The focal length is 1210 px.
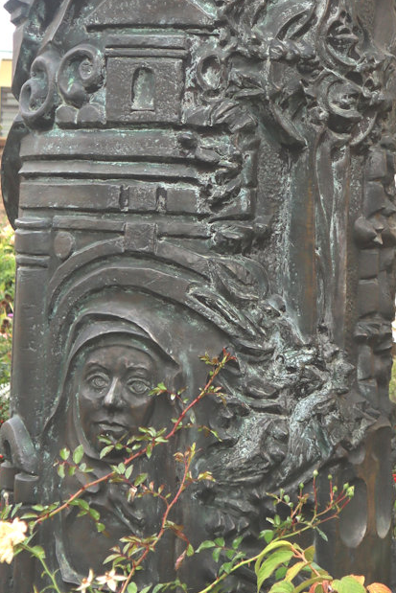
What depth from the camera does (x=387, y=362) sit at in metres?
3.06

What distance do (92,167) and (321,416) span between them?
767 mm

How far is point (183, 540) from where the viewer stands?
8.91 ft

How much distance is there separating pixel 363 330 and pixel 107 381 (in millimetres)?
636

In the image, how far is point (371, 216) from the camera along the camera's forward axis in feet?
9.69

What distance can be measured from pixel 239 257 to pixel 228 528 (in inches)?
23.0

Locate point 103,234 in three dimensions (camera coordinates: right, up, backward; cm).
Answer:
(-22, 14, -275)

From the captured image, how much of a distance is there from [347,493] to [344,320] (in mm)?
405

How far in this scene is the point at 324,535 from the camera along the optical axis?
281 cm

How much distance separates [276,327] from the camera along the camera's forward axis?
2755mm

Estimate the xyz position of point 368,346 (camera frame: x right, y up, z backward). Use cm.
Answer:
(42, -12, -298)

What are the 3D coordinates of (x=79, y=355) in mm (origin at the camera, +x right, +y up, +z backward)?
(-270, -133, -2796)

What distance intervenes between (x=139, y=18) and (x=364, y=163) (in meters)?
0.66

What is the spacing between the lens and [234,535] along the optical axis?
2.69 metres

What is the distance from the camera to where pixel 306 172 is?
2788 mm

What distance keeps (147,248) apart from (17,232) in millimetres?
387

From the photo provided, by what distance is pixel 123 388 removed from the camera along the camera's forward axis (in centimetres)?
273

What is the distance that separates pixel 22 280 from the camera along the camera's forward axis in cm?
289
